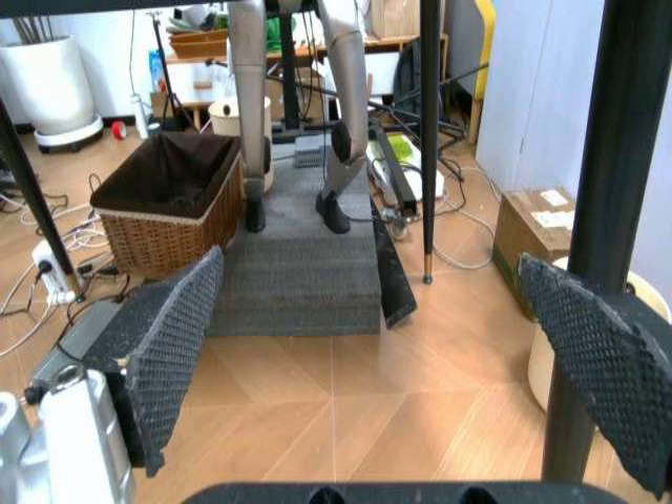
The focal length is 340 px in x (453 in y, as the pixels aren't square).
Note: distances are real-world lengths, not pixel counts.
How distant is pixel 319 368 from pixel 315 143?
1071mm

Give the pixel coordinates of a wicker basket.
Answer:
(173,200)

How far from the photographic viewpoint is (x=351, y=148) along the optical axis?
1.04 metres

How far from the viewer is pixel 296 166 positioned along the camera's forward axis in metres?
1.73

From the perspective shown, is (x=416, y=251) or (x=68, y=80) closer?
(x=416, y=251)

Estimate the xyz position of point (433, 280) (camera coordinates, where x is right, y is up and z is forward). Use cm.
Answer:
(38.5, -7.4, 129.2)

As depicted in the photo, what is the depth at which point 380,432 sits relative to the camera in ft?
2.90

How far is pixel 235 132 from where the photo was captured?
1442mm

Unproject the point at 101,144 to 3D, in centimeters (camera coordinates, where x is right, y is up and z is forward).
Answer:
(-173.4, 62.5, 255.6)

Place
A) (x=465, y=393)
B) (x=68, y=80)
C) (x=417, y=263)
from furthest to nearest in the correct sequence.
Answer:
(x=68, y=80) → (x=417, y=263) → (x=465, y=393)

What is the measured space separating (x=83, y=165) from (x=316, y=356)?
7.101ft

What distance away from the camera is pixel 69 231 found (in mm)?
1673

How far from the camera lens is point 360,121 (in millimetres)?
1020

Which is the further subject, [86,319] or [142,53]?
[142,53]

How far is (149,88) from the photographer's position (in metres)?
2.48

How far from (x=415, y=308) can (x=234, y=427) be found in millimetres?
607

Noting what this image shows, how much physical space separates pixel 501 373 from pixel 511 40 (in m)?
1.19

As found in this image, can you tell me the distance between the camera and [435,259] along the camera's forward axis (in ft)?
4.51
